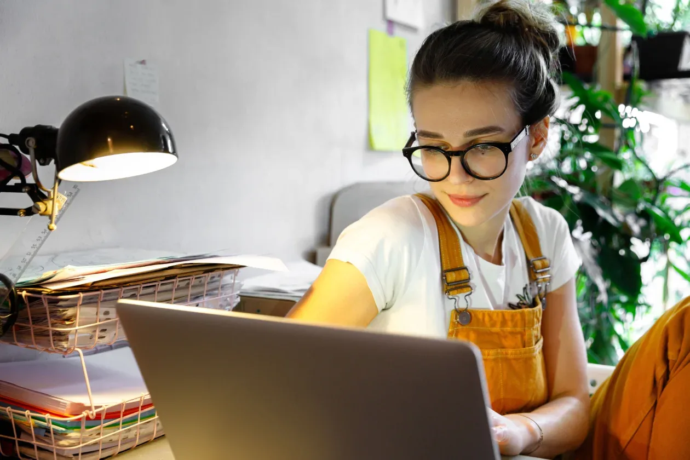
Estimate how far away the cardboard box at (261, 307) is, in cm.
118.8
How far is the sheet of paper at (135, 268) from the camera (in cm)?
84.5
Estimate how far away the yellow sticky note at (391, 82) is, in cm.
194.7
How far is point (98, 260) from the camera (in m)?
0.940
